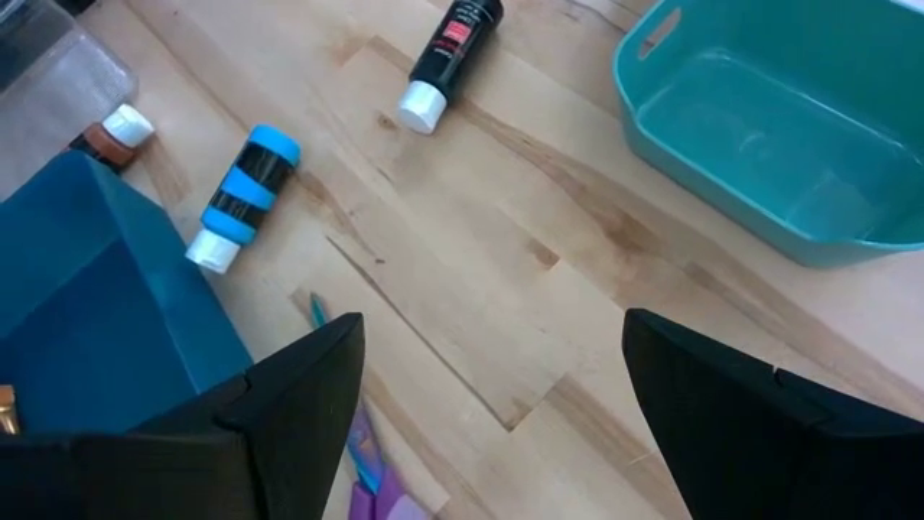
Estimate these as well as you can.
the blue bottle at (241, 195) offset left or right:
left by 15cm
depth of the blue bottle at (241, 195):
30cm
